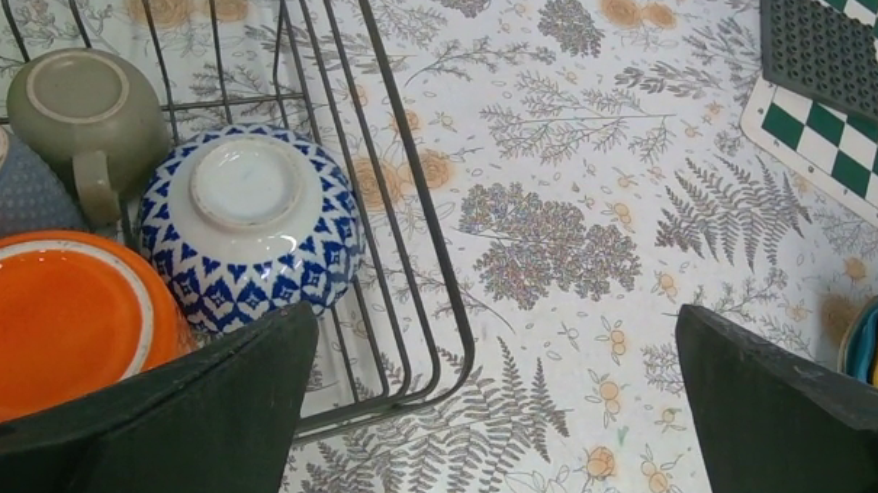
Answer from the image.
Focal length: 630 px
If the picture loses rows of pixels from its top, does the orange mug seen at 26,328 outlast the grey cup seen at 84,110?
Yes
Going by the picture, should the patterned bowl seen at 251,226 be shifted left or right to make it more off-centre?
Left
